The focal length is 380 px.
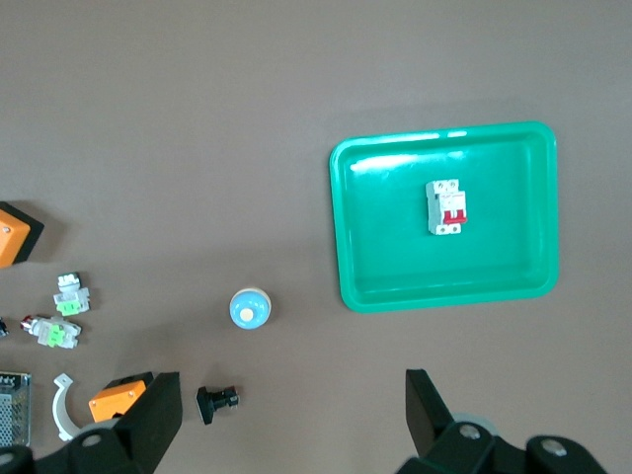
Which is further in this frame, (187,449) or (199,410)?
(187,449)

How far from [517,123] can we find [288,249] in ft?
1.27

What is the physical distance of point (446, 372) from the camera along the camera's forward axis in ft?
2.06

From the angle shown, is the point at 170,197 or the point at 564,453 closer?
the point at 564,453

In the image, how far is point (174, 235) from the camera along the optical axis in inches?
23.56

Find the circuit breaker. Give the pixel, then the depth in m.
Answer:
(446, 205), 0.526 m

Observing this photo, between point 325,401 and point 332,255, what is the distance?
247 millimetres

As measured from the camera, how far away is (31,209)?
1.948ft

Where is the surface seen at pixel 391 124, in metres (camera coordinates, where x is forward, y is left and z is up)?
(0.577, -0.111, 0.172)

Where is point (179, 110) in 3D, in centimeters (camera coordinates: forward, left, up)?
(57.5, 21.0, 19.4)

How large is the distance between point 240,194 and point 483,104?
393mm

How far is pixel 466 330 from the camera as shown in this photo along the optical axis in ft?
2.02

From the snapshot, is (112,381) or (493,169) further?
(112,381)

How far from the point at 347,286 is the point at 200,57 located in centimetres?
40.7

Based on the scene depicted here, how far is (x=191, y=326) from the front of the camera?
2.024ft

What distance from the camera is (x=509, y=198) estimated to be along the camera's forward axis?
0.59 m

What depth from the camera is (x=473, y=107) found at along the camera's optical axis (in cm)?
57.4

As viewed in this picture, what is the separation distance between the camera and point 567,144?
58.0 centimetres
